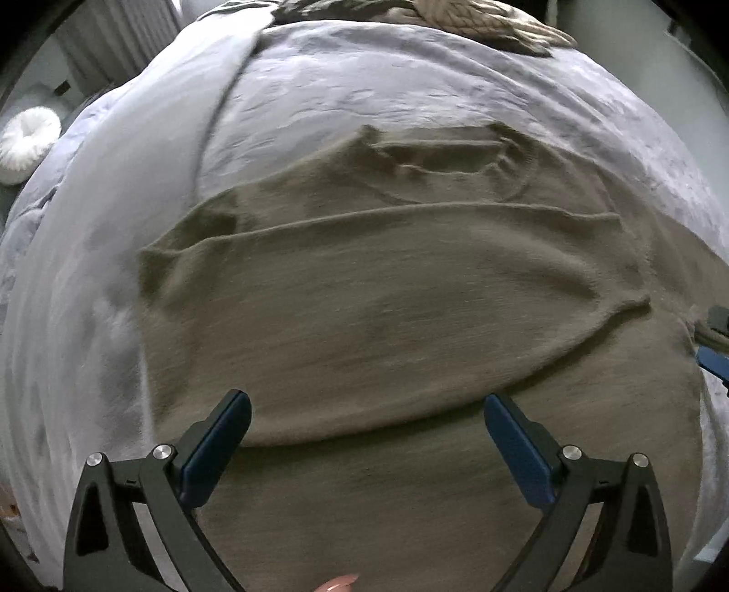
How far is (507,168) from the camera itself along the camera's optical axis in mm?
201

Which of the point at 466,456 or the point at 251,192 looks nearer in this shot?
the point at 466,456

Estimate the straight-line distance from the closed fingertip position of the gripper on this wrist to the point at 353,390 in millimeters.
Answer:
27

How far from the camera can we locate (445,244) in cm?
17.9

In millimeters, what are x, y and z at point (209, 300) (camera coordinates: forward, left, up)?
(177, 108, 5)

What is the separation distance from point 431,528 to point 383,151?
0.886 feet

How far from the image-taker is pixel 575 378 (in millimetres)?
143

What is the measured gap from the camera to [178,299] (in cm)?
17.8

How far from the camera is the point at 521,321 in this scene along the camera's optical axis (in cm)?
15.8

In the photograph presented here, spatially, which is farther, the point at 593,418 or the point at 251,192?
the point at 251,192

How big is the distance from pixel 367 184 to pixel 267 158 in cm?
10.3

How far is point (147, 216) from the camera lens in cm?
20.4

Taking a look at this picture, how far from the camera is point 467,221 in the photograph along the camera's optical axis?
185 millimetres

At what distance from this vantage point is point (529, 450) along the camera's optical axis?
0.068 meters

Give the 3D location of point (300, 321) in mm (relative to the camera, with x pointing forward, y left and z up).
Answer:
(169, 39, -8)

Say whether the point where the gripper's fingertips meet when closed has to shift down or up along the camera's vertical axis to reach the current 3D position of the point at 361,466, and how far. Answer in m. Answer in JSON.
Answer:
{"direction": "down", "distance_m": 0.054}

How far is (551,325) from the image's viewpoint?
0.155 m

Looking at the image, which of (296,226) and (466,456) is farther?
(296,226)

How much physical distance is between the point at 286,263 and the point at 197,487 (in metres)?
0.147

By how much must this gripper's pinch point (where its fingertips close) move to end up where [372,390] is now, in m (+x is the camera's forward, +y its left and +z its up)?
(0.023, -0.006, -0.012)

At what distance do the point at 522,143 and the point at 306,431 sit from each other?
0.300 meters

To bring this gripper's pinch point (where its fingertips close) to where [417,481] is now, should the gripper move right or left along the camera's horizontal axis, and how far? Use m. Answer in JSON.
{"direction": "right", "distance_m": 0.030}

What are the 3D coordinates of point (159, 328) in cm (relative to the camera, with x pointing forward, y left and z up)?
(17.1, 15.3, -1.5)

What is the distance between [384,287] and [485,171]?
0.456 ft

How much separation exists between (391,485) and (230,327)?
0.139 meters
